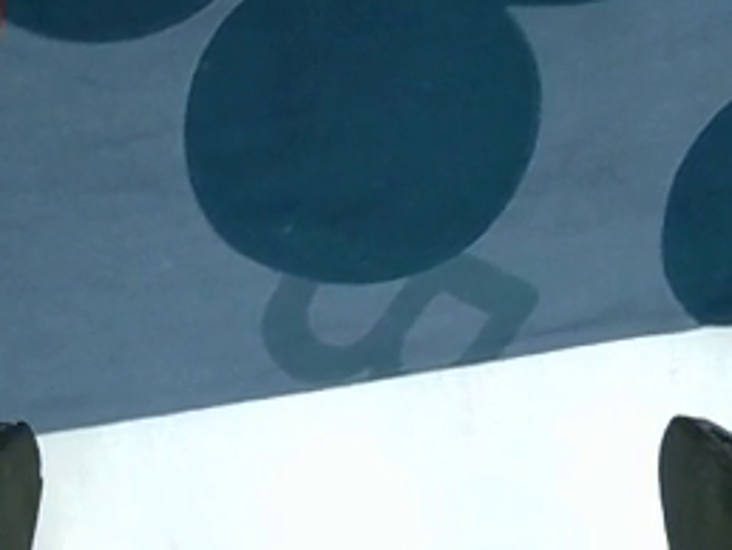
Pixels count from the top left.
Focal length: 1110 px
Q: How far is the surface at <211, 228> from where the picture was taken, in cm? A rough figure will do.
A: 23 cm.
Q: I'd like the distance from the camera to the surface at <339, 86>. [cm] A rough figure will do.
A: 22 cm.
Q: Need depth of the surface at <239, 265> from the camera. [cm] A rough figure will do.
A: 24 cm.
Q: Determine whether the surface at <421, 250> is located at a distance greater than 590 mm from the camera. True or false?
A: False.
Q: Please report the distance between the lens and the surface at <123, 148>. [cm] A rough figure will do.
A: 22 cm.
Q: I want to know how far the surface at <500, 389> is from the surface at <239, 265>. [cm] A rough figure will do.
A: 7 cm.
